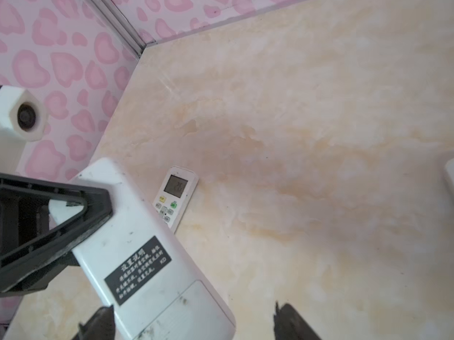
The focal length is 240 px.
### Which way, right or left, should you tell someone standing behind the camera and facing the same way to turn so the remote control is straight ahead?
left

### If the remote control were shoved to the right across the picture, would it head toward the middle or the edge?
the middle

